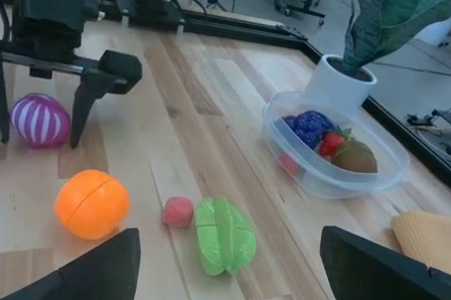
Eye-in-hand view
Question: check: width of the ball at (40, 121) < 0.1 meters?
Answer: Yes.

